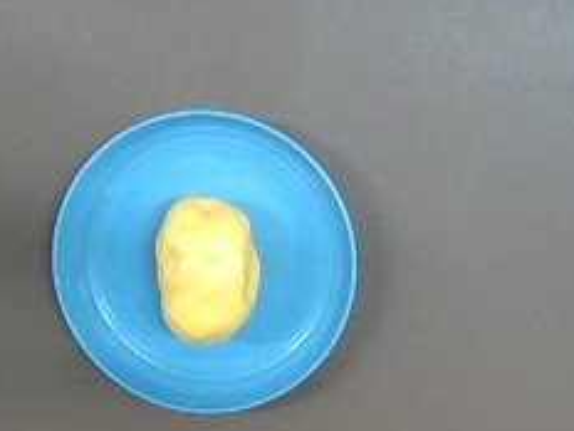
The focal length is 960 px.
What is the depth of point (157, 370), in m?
0.644
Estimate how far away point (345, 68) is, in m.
0.614
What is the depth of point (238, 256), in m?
0.590
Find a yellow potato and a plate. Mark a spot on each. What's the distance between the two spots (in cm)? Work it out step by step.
Yellow potato: at (211, 271), depth ~ 58.7 cm
Plate: at (238, 159), depth ~ 62.0 cm
Gap across the image ~ 7.4 cm
Depth gap = 62.0 - 58.7 = 3.3 cm
Total distance = sqrt(gap across the image**2 + depth gap**2) = sqrt(7.4**2 + 3.3**2) = 8.1 cm
